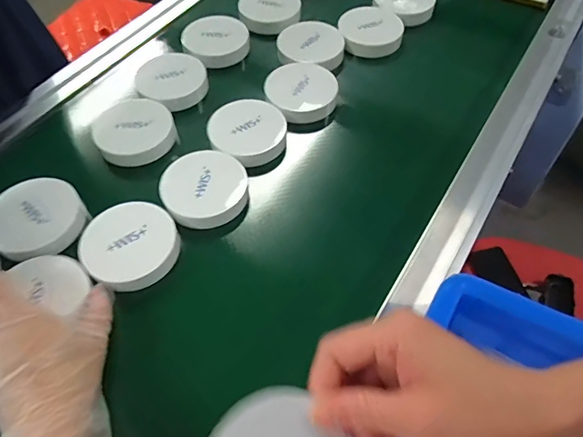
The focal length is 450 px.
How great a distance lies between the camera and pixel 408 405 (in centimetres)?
20.7

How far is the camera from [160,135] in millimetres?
454

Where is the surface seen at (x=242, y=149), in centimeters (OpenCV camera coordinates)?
(-4.7, -6.7, 44.1)

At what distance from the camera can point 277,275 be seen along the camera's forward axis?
0.407 metres

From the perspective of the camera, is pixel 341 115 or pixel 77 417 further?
pixel 341 115

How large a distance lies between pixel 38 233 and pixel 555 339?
40.7cm

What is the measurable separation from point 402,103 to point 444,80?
0.067 m

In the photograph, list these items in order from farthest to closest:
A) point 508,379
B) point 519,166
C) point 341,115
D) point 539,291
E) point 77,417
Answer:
point 539,291 → point 519,166 → point 341,115 → point 77,417 → point 508,379

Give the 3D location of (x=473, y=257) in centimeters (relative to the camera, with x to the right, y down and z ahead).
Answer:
(38.0, 8.1, 93.7)

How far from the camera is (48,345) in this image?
0.987ft

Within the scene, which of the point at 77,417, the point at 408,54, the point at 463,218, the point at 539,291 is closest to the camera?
the point at 77,417

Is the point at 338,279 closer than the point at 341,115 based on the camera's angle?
Yes

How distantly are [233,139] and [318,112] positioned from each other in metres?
0.099

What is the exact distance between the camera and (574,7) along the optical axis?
0.581 m

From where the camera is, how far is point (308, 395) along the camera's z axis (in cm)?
22.7

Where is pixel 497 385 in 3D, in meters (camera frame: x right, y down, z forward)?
(0.092, 0.074, 0.200)

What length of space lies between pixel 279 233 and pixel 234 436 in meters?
0.219

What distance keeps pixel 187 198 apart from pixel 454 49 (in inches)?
13.83

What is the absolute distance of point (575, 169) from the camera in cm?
130.3

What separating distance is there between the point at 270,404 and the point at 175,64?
15.69 inches

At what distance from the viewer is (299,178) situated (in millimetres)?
426

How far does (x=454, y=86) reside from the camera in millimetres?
490
